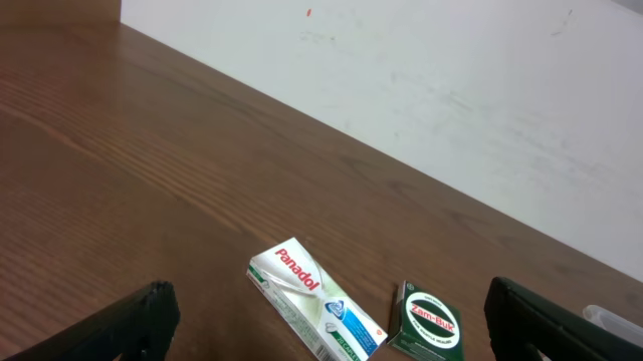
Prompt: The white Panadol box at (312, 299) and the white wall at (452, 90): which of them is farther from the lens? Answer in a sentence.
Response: The white wall sits farther back.

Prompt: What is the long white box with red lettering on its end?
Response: A Panadol box

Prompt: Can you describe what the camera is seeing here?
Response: A brown wood-grain surface runs up to a plain white wall with a few small marks on it. Two small product boxes, one mostly white and one dark green, lie on the surface, and a clear object is partly visible at the right edge. Dark gripper fingers show at the lower left and lower right.

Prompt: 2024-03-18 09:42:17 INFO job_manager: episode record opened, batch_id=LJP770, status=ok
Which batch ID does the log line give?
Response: The batch ID in the log line is LJP770.

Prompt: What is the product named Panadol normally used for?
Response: It is normally taken to relieve pain and reduce fever.

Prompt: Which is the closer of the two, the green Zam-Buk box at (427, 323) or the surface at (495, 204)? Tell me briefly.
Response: Going with the green Zam-Buk box at (427, 323).

